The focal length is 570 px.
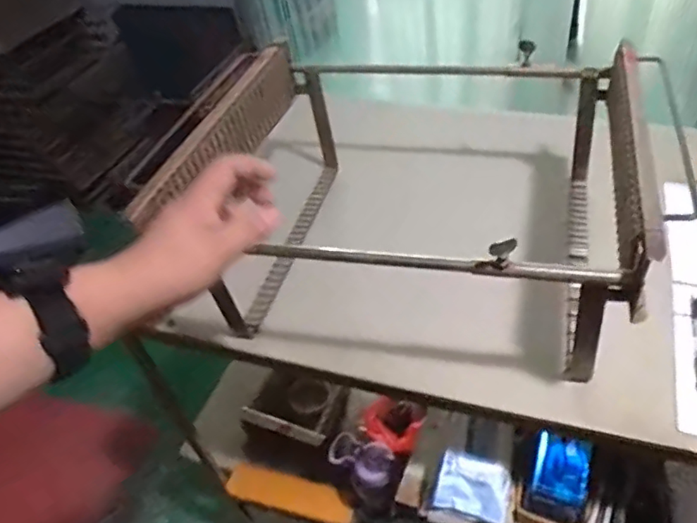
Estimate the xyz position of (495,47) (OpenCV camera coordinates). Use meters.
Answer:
(0.433, -0.630, 1.614)

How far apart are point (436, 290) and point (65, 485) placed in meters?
1.252

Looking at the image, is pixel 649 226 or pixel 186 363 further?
pixel 186 363

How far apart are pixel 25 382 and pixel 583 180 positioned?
0.722 m

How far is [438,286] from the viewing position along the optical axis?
2.279ft

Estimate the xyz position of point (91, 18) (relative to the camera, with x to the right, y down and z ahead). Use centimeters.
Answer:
(-65.2, -62.6, 153.1)

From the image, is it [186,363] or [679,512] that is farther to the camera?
[186,363]

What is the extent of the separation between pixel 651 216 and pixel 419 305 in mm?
313

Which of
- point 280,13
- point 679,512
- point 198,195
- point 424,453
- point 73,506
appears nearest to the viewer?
point 198,195

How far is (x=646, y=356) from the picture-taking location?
601 millimetres

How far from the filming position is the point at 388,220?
976mm

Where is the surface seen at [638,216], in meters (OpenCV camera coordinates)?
(0.249, -0.038, 0.458)

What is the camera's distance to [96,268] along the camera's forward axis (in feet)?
1.338

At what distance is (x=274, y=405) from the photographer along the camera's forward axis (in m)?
1.127

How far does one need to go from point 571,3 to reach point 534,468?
4.147 feet

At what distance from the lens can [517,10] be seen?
153.4 centimetres

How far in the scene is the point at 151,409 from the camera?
1.485 meters

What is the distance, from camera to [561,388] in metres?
0.607

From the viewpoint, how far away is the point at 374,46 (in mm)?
1823

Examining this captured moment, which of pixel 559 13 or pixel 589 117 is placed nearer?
pixel 589 117

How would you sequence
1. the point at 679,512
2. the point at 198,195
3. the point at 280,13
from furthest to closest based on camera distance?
the point at 280,13 → the point at 679,512 → the point at 198,195

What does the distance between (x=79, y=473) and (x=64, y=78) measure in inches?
43.07

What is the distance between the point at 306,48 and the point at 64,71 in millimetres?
706
